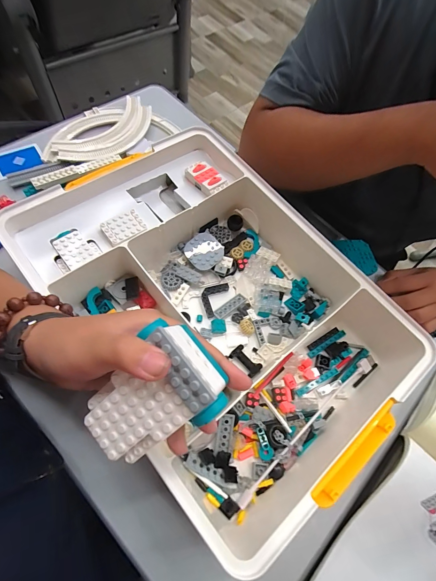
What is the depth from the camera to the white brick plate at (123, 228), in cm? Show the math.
Edges: (105, 236), (141, 217)
True size parallel to the image plane ≈ 4.8 cm
Size in the image = √((141 - 105)² + (236 - 217)²) = 41 px
Focal length ≈ 280 px
Depth = focal length · true size / size in the image = 280 · 4.8 / 41 = 32.8 cm
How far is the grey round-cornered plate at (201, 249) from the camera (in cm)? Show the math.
Edges: (190, 239), (215, 265)
True size parallel to the image plane ≈ 5.0 cm
Size in the image = √((215 - 190)² + (265 - 239)²) = 36 px
Depth = focal length · true size / size in the image = 280 · 5.0 / 36 = 38.9 cm
